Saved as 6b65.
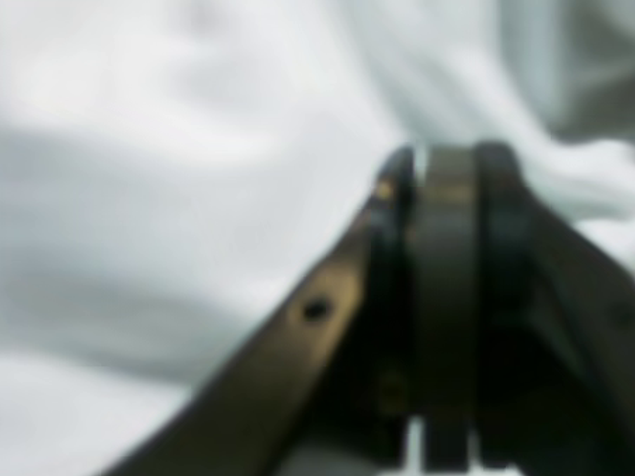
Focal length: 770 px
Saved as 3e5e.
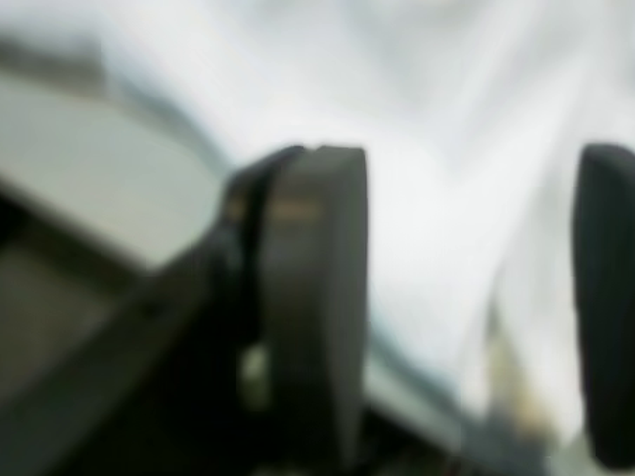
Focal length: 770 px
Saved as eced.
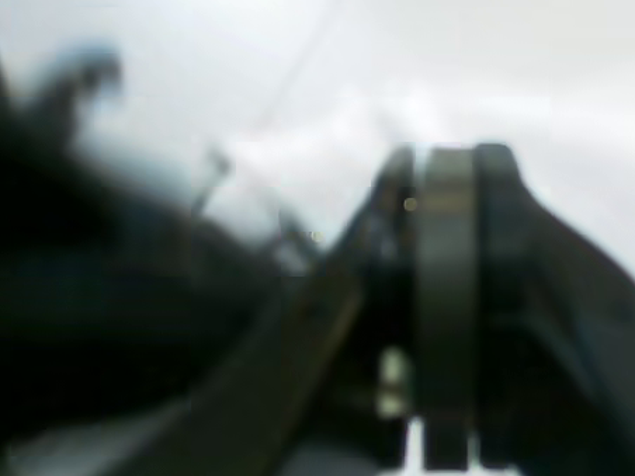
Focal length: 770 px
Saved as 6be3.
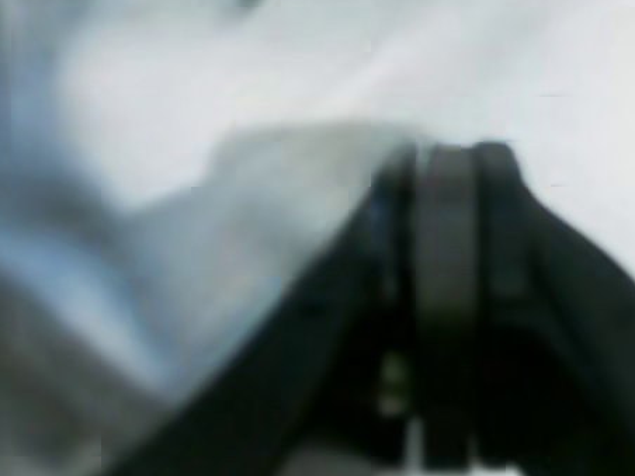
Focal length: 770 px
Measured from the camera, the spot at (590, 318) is 78 millimeters away.
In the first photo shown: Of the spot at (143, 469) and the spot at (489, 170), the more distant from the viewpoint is the spot at (489, 170).
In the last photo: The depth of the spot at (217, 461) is 67 millimeters.
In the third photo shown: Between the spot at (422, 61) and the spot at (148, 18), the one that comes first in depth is the spot at (422, 61).
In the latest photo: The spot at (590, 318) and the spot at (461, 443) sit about 27 millimeters from each other.
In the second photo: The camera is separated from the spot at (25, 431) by 71 millimeters.
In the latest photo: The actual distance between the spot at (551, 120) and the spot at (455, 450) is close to 125 millimeters.
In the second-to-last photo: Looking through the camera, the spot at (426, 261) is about 93 millimeters away.
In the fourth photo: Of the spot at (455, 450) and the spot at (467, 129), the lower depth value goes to the spot at (455, 450).
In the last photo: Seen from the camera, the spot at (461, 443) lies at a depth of 96 millimeters.
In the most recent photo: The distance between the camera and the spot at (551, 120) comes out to 197 millimeters.
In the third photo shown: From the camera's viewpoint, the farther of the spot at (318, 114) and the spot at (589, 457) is the spot at (318, 114).
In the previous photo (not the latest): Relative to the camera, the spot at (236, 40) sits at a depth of 408 millimeters.
